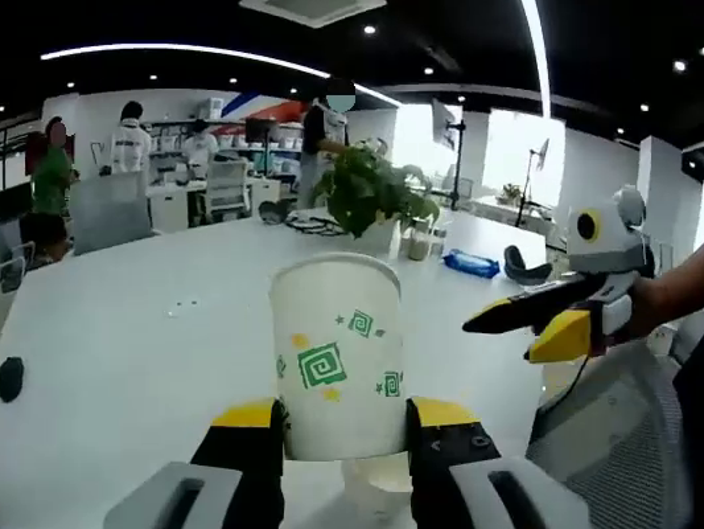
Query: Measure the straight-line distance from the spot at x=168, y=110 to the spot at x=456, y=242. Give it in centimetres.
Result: 537.9 cm
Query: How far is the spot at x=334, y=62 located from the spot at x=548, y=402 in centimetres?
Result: 556.5 cm
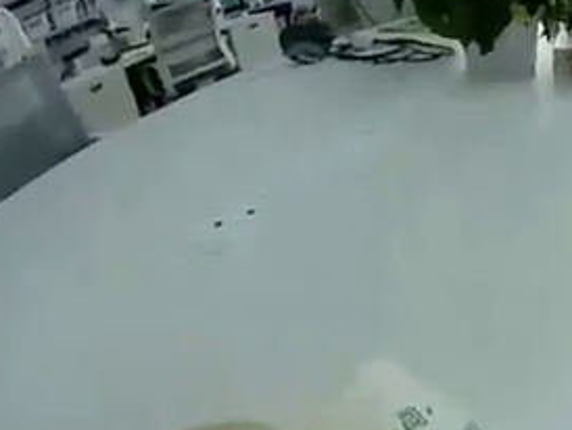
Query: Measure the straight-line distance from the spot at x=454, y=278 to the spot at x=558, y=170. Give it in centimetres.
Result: 20.8 cm
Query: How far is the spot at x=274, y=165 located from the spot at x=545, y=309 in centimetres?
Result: 35.4 cm
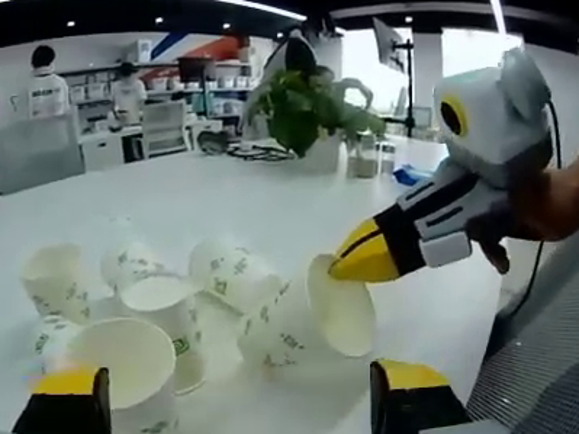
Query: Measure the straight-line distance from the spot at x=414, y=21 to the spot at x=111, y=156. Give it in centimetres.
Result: 576.5 cm
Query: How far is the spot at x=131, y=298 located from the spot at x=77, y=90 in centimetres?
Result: 540.9 cm
